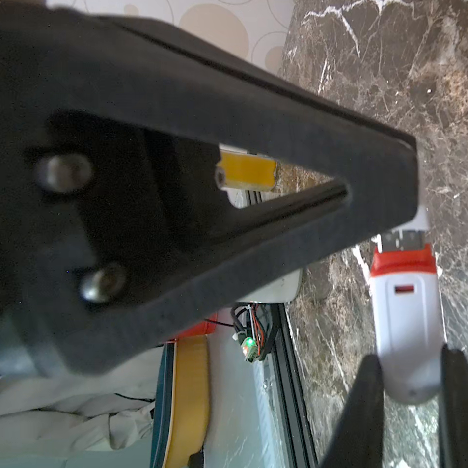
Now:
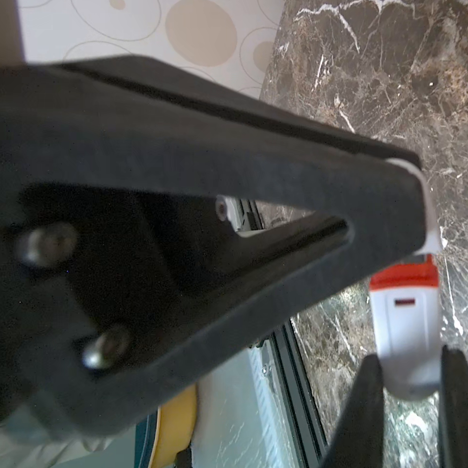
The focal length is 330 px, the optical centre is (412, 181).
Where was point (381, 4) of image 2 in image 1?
[381, 4]
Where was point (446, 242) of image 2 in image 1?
[440, 270]
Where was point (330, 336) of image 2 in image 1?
[326, 359]
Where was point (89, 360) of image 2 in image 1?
moved
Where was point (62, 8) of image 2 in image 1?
hidden
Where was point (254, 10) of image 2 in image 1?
[265, 14]
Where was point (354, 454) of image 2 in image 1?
on the gripper
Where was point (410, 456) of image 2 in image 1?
out of view
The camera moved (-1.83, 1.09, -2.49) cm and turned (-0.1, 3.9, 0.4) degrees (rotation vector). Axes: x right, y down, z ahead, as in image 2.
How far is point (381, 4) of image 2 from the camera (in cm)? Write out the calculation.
Match in image 1: (381, 4)
Lens distortion: small, but non-square pixels can throw off triangulation
Depth ~ 31.6 cm
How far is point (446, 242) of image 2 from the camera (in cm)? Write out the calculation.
Match in image 1: (440, 270)
Lens distortion: small, but non-square pixels can throw off triangulation
Depth ~ 21.9 cm
